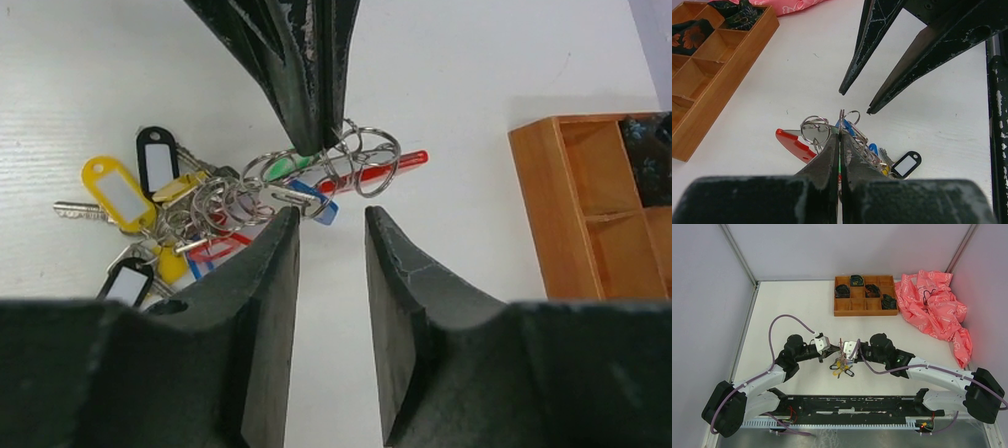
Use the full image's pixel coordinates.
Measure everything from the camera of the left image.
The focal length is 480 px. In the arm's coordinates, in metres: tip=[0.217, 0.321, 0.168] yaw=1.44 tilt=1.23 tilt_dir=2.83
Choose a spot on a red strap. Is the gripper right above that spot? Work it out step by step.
Red strap: at (378, 171)
Spot straight below the gripper: (209, 258)
Gap right in the image ≈ 0.025 m
Gap up in the image ≈ 0.020 m
Image right, in the arm's axes = (cos(yaw), sin(yaw)) = (cos(1.44), sin(1.44)) = (0.130, 0.991)
Image up, in the arm's axes = (-sin(yaw), cos(yaw)) = (-0.991, 0.130)
Move = gap right × image right + gap up × image up = 0.025 × (0.130, 0.991) + 0.020 × (-0.991, 0.130) = (-0.017, 0.027) m
Goal = tip + move = (0.217, 0.321) + (-0.017, 0.027) = (0.200, 0.348) m
Distance to move = √((-0.017)² + 0.027²) = 0.032 m
Lined up (within 0.02 m)? 0.032 ≥ 0.02, so no
